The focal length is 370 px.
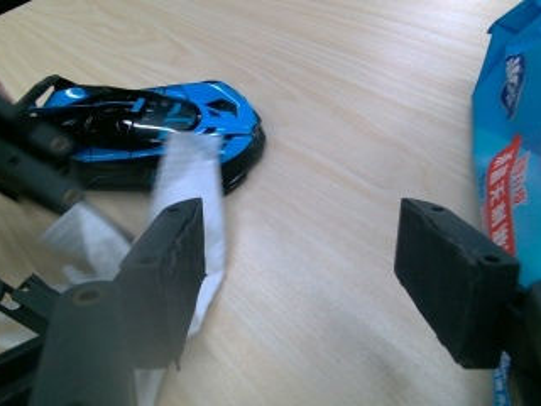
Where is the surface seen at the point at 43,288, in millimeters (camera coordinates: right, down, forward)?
(-76, 29, 122)

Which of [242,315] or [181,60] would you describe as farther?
[181,60]

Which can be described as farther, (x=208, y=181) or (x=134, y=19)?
(x=134, y=19)

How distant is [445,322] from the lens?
0.080 metres

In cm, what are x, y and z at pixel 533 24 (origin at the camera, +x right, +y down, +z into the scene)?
(11.7, -7.9, 16.3)

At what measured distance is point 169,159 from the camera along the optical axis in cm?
16.9

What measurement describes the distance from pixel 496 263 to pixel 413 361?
78 millimetres

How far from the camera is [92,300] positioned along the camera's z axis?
6.1cm

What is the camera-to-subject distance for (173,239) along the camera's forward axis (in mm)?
77

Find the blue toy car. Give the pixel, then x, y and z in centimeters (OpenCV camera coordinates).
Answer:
[156, 127], at (-6.2, -4.1, 19.8)

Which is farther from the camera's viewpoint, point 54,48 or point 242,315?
point 54,48

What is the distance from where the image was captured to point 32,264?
18.7 centimetres

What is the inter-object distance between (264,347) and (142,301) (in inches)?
3.41

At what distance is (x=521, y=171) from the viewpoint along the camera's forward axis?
5.03 inches

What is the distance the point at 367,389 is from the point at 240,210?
0.098 meters

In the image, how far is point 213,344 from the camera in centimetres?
14.7

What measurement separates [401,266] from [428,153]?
0.358 ft

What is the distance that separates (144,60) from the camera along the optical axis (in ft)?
0.984
